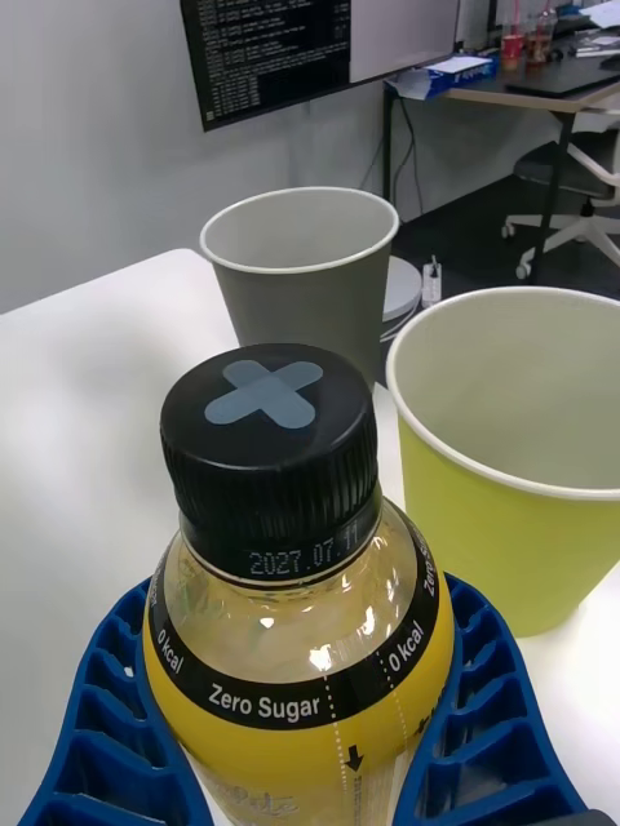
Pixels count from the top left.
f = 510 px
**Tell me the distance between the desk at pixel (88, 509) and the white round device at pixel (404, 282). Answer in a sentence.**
distance from the desk at pixel (88, 509) to the white round device at pixel (404, 282) is roughly 193.3 cm

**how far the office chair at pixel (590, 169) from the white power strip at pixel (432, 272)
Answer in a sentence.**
The 3D distance between the office chair at pixel (590, 169) and the white power strip at pixel (432, 272) comes to 70.9 cm.

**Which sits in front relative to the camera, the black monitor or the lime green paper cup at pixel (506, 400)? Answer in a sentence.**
Out of the black monitor and the lime green paper cup at pixel (506, 400), closest to the camera is the lime green paper cup.

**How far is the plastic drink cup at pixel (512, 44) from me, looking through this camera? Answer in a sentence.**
The plastic drink cup at pixel (512, 44) is at a depth of 194.8 cm.

